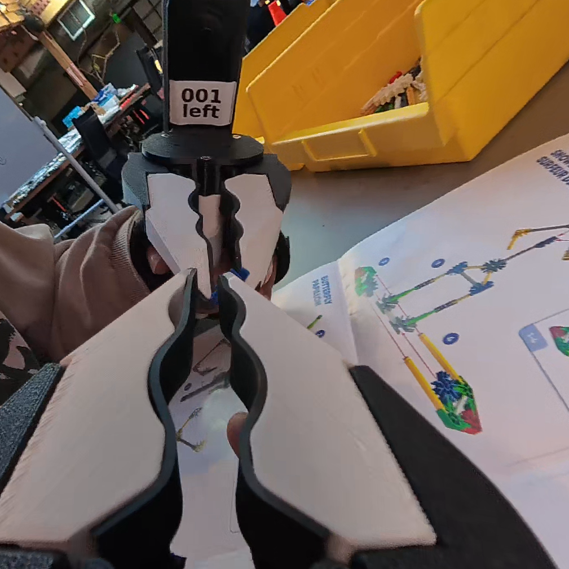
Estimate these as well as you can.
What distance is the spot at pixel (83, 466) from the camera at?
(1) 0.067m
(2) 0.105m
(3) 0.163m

(1) 0.067m

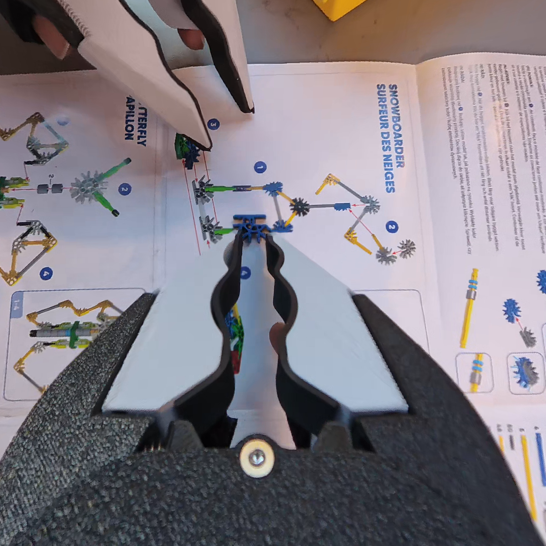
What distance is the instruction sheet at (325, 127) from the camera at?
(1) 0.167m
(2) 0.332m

(1) 0.167m

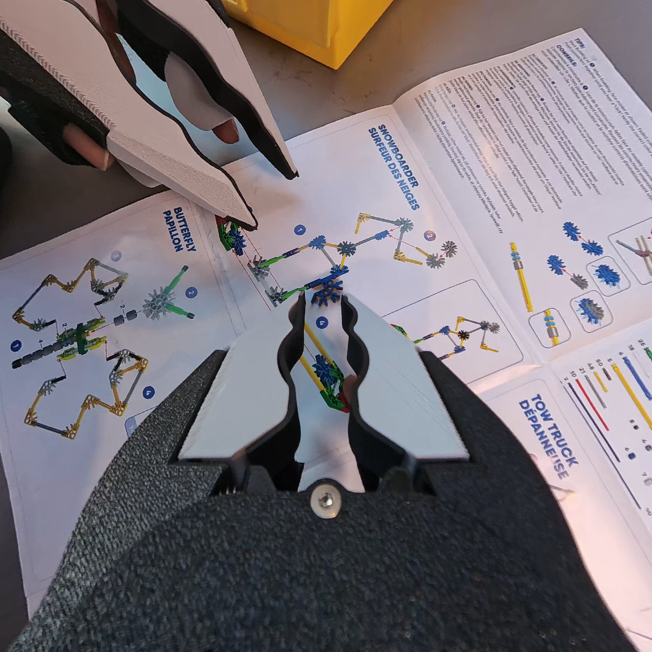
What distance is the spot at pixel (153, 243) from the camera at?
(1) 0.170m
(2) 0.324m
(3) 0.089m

(1) 0.170m

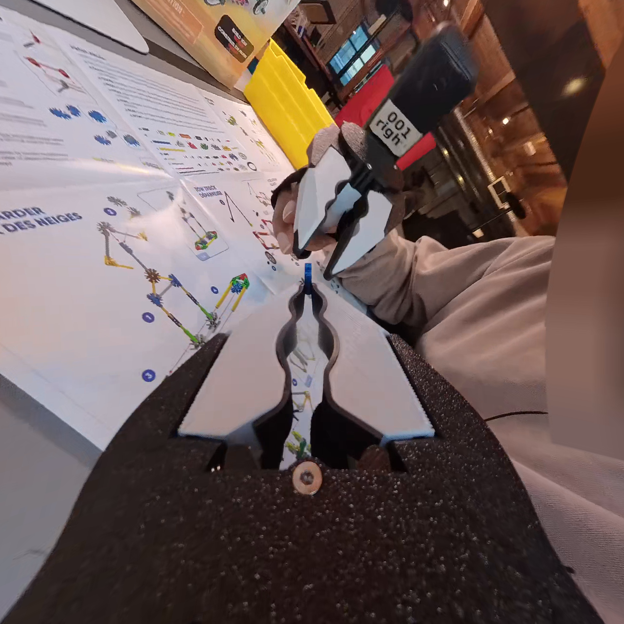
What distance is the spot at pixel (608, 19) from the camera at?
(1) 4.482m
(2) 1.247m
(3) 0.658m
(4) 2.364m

(4) 2.364m

